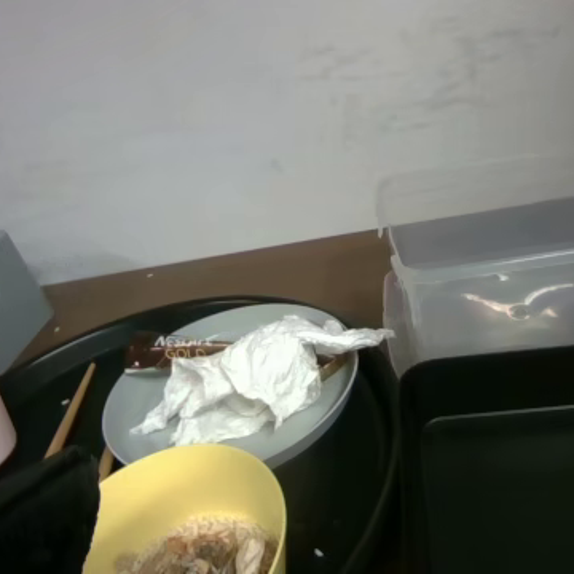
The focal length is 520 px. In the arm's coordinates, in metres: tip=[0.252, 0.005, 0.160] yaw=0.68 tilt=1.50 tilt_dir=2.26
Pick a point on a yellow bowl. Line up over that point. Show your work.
Yellow bowl: pixel (203, 479)
Going straight down, the gripper lands: below the picture
Offset right in the picture ≈ -0.102 m
Offset up in the picture ≈ 0.129 m
Picture right, in the arm's axes = (cos(yaw), sin(yaw)) = (cos(0.68), sin(0.68)) = (0.778, 0.629)
Picture up, in the arm's axes = (-sin(yaw), cos(yaw)) = (-0.629, 0.778)
Move = offset right × picture right + offset up × picture up = -0.102 × (0.778, 0.629) + 0.129 × (-0.629, 0.778) = (-0.160, 0.036) m
New position = tip + move = (0.252, 0.005) + (-0.160, 0.036) = (0.092, 0.041) m
Length of the move = √((-0.160)² + 0.036²) = 0.164 m
Lined up already (within 0.02 m)? 0.164 ≥ 0.02, so no
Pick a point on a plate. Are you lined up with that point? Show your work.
Plate: pixel (279, 444)
Going straight down, the gripper lands: below the picture
Offset right in the picture ≈ -0.070 m
Offset up in the picture ≈ 0.175 m
Picture right, in the arm's axes = (cos(yaw), sin(yaw)) = (cos(0.68), sin(0.68)) = (0.778, 0.629)
Picture up, in the arm's axes = (-sin(yaw), cos(yaw)) = (-0.629, 0.778)
Move = offset right × picture right + offset up × picture up = -0.070 × (0.778, 0.629) + 0.175 × (-0.629, 0.778) = (-0.165, 0.092) m
New position = tip + move = (0.252, 0.005) + (-0.165, 0.092) = (0.087, 0.097) m
Length of the move = √((-0.165)² + 0.092²) = 0.189 m
Lined up (within 0.02 m)? 0.189 ≥ 0.02, so no
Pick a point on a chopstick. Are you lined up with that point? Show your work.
Chopstick: pixel (70, 416)
Going straight down, the gripper lands: below the picture
Offset right in the picture ≈ -0.242 m
Offset up in the picture ≈ 0.229 m
Picture right, in the arm's axes = (cos(yaw), sin(yaw)) = (cos(0.68), sin(0.68)) = (0.778, 0.629)
Picture up, in the arm's axes = (-sin(yaw), cos(yaw)) = (-0.629, 0.778)
Move = offset right × picture right + offset up × picture up = -0.242 × (0.778, 0.629) + 0.229 × (-0.629, 0.778) = (-0.332, 0.026) m
New position = tip + move = (0.252, 0.005) + (-0.332, 0.026) = (-0.080, 0.031) m
Length of the move = √((-0.332)² + 0.026²) = 0.333 m
Lined up (within 0.02 m)? 0.333 ≥ 0.02, so no
